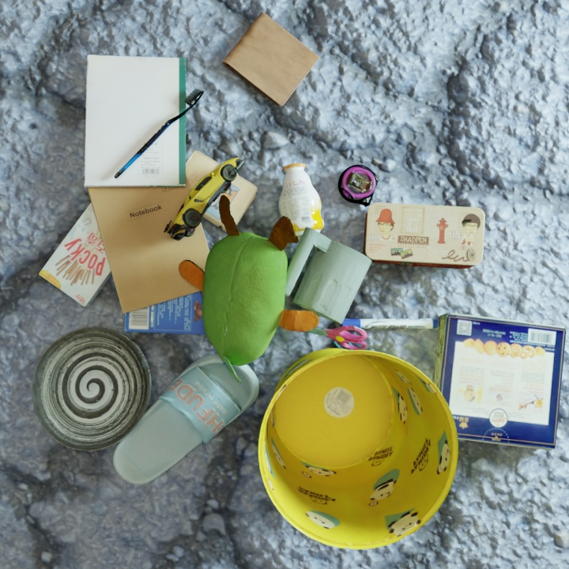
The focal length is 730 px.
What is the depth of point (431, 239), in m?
1.038
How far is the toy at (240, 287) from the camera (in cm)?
99.6
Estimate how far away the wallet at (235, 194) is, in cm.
109.1
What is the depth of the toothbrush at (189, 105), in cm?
106.5
